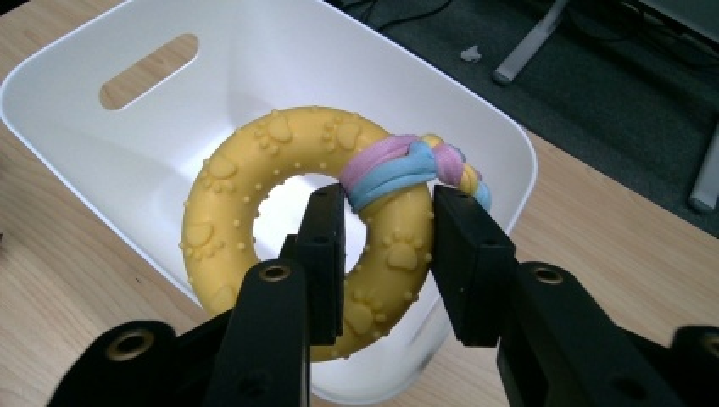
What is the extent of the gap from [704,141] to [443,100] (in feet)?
5.022

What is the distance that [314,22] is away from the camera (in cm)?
25.6

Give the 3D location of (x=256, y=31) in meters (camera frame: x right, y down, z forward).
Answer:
(-0.081, -0.136, 0.290)

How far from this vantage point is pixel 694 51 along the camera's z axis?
4.745 ft

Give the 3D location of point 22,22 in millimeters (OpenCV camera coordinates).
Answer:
(-364, -195, 398)

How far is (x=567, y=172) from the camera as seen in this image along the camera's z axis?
0.383m

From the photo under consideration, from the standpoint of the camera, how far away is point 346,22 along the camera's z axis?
0.239 m

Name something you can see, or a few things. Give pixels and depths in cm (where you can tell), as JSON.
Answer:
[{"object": "ring toy", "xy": [289, 229]}, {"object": "white tub", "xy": [102, 51], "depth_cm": 22.5}]

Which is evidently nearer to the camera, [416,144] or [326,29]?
[416,144]

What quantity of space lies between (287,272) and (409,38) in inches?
54.82

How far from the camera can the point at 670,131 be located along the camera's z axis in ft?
4.132

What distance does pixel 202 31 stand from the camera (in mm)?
272

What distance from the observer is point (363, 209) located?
9.8 cm

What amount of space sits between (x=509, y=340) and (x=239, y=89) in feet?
1.066

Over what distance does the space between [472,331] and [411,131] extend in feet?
0.694

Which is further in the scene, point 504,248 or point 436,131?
point 436,131

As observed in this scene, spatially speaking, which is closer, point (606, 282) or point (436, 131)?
point (436, 131)

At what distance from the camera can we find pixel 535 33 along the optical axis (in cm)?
134.5
